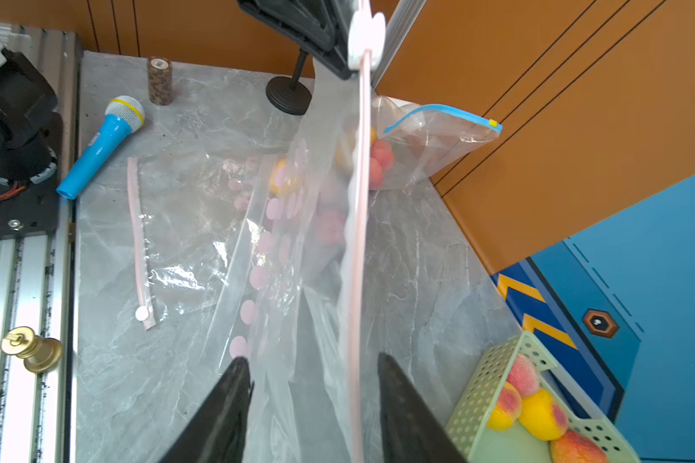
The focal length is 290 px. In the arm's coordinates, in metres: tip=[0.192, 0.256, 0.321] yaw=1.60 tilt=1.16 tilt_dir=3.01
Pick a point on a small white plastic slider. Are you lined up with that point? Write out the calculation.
Small white plastic slider: pixel (366, 31)
Where the gripper would land if it went straight down: (218, 425)
Offset right in the picture: about -0.009 m, after correcting for the viewing angle (in raw pixels, the point is right of the landing spot)
Offset up in the picture: about 0.078 m
Picture right, in the arm's axes = (cos(yaw), sin(yaw)) = (cos(1.60), sin(1.60)) = (-0.029, 1.000)
Picture up, in the arm's axes = (-sin(yaw), cos(yaw)) = (-1.000, -0.029)
Move = offset right * picture right + offset up * picture up = -0.009 * (-0.029, 1.000) + 0.078 * (-1.000, -0.029) = (-0.078, -0.011) m
New position = tip + move = (0.192, 0.256) + (-0.078, -0.011) = (0.114, 0.245) m
Length of the move = sqrt((-0.078)^2 + (-0.011)^2) = 0.079 m
Lined up (within 0.02 m)? 0.079 >= 0.02, so no
